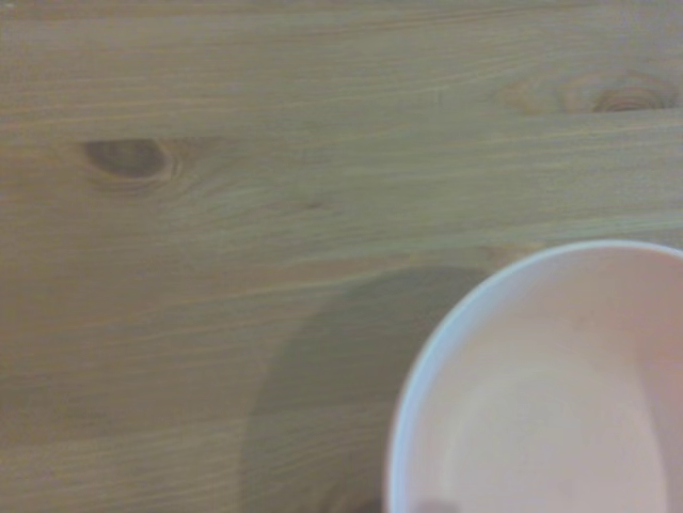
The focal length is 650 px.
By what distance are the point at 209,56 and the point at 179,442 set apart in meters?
0.136

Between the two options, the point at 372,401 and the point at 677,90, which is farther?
the point at 677,90

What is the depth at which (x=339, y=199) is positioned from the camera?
23.0 cm

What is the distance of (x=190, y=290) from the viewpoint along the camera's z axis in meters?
0.213

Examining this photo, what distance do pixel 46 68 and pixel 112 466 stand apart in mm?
137

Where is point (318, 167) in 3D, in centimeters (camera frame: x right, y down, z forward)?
(-0.7, -3.3, 23.2)

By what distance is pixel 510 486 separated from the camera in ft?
0.679

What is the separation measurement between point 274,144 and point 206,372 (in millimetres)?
83

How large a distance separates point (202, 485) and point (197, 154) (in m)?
0.109

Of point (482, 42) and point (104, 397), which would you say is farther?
point (482, 42)

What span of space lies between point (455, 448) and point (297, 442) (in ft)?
0.163

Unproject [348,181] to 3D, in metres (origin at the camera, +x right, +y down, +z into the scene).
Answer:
(0.003, -0.028, 0.232)

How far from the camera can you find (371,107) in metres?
0.242

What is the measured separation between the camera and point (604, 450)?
21.3 centimetres

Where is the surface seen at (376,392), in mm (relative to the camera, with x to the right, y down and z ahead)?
(12, 43, 212)

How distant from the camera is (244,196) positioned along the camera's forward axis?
226mm

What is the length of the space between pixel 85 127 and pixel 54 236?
40 mm

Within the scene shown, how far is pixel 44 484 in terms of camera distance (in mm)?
191

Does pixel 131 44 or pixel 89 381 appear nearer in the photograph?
pixel 89 381

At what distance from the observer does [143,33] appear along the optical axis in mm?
240

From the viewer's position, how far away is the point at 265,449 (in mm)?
202
